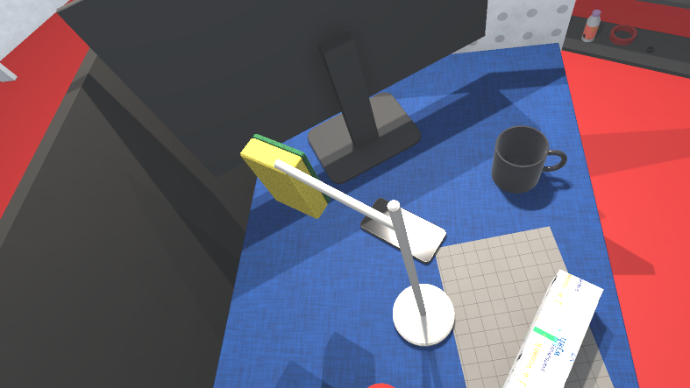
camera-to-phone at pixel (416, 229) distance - 0.778 m
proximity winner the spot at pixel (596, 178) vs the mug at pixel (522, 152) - the mug at pixel (522, 152)
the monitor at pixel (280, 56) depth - 0.668 m
